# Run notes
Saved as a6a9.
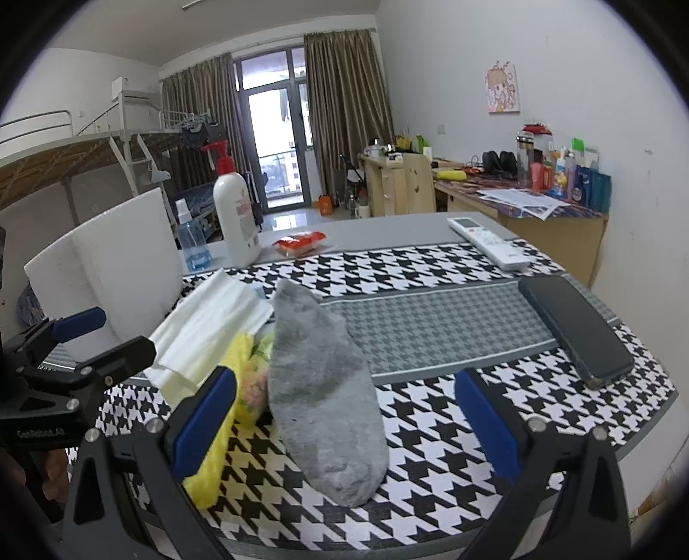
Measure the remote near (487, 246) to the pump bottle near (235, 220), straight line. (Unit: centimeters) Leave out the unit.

36.2

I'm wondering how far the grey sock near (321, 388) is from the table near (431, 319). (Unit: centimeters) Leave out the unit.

12.8

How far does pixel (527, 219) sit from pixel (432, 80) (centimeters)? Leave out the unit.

195.9

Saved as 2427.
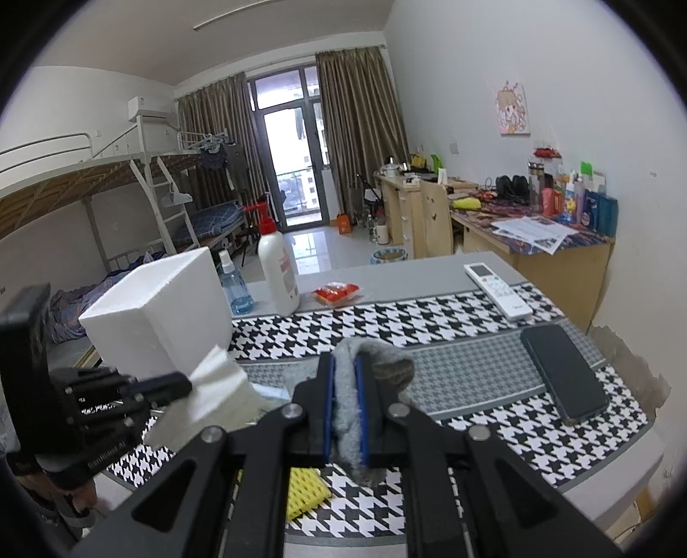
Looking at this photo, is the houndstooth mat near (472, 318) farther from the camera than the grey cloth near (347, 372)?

yes

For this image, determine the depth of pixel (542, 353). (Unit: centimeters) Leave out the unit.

25.9

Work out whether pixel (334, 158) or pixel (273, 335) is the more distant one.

pixel (334, 158)

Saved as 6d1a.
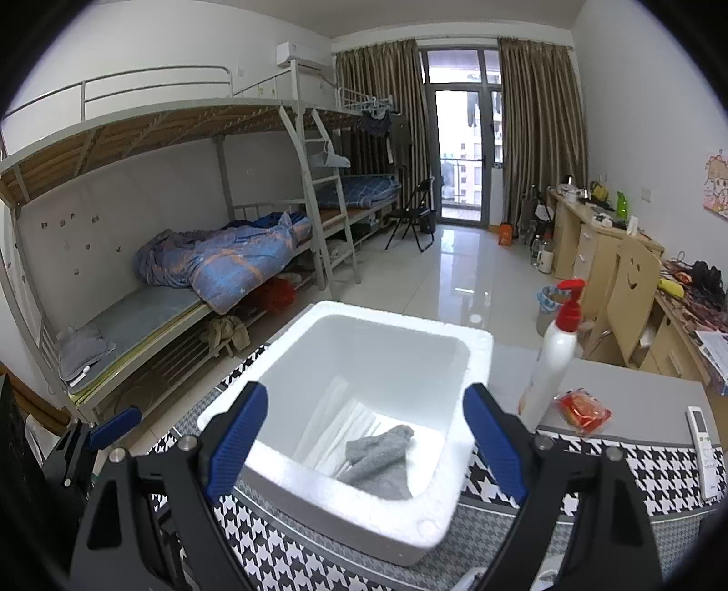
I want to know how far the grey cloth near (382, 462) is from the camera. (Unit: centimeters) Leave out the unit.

24.0

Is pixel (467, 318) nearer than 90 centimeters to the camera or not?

no

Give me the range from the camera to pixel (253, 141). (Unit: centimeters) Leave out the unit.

228.5

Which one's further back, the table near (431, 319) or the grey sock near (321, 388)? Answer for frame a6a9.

table

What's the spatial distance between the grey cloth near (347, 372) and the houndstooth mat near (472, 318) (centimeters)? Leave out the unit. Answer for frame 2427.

33.7

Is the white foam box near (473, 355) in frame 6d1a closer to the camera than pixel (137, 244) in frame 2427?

yes

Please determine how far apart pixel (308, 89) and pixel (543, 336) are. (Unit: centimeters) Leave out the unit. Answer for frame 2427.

417.2

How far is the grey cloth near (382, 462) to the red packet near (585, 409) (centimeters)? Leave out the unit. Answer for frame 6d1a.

27.9

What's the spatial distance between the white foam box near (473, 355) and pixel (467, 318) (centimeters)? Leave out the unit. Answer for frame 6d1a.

169.6

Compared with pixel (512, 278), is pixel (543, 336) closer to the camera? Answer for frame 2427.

yes

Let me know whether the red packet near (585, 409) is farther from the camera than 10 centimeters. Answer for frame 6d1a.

yes

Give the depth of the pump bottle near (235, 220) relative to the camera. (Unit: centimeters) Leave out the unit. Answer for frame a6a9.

35.1

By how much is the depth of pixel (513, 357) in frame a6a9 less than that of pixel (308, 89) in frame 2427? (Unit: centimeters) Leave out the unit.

282.5

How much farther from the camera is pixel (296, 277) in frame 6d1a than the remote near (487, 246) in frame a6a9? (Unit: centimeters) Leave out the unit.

183.9

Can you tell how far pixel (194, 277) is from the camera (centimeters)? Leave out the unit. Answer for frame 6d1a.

122.5

